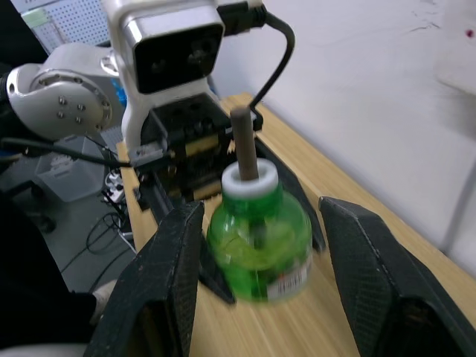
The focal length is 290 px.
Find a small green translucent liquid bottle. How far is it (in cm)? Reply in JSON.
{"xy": [260, 233], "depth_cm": 10.9}
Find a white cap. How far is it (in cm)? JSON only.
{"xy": [233, 187], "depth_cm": 10.7}
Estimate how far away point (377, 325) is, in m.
0.063
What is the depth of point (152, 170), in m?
0.153
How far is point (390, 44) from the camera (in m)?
0.245
